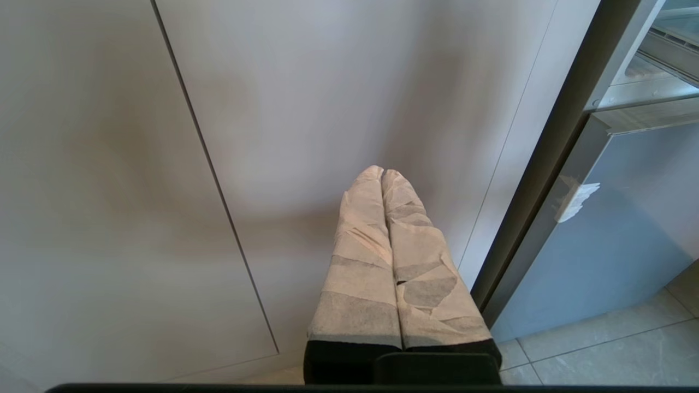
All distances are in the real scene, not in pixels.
From point (86, 138) to point (155, 233) it is 174 mm.
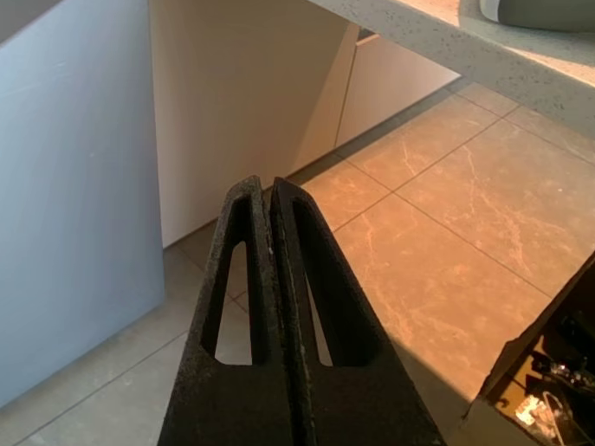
From point (101, 36) to point (136, 374) it is 683 mm.
